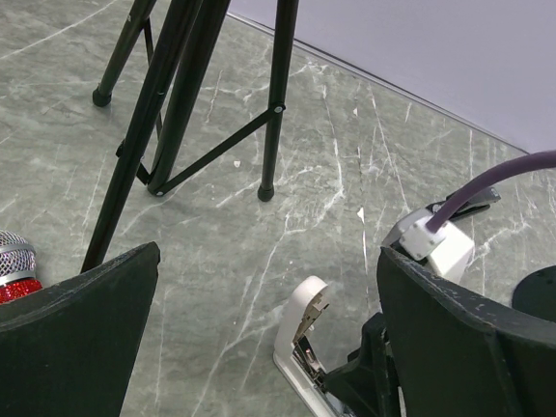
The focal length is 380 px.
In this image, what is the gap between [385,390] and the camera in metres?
0.25

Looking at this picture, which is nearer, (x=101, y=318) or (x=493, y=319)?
(x=493, y=319)

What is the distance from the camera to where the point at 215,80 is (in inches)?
20.20

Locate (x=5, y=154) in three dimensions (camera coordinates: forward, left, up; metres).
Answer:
(0.350, 0.254, 0.050)

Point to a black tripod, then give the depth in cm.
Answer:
(181, 81), 26.3 cm

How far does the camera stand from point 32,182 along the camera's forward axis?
348 millimetres

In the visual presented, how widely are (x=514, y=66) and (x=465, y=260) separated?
1.931 ft

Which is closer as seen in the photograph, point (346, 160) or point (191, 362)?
point (191, 362)

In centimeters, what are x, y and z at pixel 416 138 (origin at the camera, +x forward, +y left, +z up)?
(64.6, -23.8, 12.0)

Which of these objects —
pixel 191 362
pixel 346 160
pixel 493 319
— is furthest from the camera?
pixel 346 160

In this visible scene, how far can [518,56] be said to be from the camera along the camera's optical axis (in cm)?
64.3

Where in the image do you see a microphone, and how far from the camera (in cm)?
(3,264), 26.7 cm

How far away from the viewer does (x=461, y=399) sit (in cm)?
7.9

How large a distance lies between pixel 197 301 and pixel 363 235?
0.23 m

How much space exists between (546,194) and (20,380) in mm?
896

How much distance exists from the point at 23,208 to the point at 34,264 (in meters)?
0.07

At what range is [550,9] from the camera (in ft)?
1.88

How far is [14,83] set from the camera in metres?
0.39

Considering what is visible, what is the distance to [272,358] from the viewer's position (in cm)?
35.9
